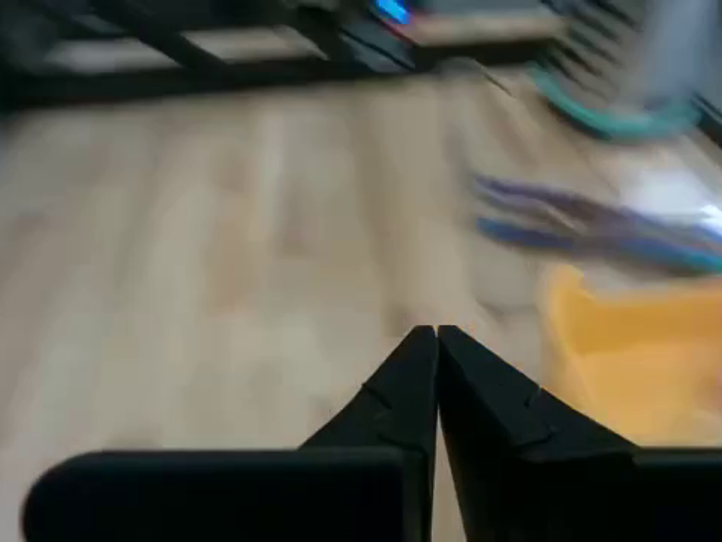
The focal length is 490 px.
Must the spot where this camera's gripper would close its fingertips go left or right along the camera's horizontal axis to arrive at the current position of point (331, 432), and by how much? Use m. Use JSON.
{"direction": "left", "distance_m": 0.023}

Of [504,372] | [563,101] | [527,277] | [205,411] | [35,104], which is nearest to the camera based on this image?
[504,372]

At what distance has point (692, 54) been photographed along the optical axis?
1.381 ft

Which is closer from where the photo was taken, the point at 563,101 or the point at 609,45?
the point at 609,45

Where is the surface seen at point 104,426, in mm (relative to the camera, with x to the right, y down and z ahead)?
(-148, 90, 295)

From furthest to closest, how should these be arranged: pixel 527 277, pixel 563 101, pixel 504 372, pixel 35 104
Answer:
1. pixel 35 104
2. pixel 563 101
3. pixel 527 277
4. pixel 504 372

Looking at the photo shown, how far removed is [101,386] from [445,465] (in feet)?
0.708

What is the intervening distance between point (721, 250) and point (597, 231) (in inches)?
3.64

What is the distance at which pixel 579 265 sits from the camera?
0.354 metres

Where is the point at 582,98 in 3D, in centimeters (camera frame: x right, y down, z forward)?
(22.1, -17.1, 46.7)

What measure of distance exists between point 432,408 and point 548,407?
0.054 feet

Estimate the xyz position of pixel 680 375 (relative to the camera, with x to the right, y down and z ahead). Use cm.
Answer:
(19.5, 6.4, 28.2)

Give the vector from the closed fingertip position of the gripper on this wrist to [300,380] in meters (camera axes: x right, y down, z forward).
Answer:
(-0.056, 0.049, 0.199)

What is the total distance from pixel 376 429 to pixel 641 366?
11.28 inches

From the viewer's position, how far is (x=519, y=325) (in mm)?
321

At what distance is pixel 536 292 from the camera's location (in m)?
0.340

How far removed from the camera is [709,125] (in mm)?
457

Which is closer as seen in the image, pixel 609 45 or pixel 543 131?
pixel 609 45

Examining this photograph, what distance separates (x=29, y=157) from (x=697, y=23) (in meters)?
0.640

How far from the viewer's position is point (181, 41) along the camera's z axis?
57.0 centimetres

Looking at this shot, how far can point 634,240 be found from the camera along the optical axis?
1.207 feet

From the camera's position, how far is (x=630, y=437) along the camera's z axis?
260 millimetres

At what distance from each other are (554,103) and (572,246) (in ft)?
0.678

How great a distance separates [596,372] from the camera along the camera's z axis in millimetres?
289

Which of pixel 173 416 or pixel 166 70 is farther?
pixel 166 70

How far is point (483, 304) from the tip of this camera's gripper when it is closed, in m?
0.238

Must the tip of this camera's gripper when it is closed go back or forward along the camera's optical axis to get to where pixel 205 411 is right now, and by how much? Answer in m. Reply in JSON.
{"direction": "forward", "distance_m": 0.189}
